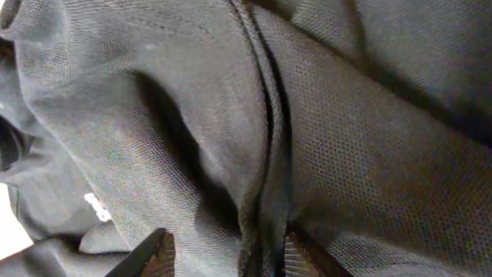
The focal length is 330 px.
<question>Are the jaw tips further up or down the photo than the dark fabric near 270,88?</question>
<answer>down</answer>
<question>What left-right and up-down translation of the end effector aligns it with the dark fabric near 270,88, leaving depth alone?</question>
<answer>0.011 m right; 0.044 m up</answer>
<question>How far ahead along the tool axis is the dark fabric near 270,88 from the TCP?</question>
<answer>0.012 m</answer>
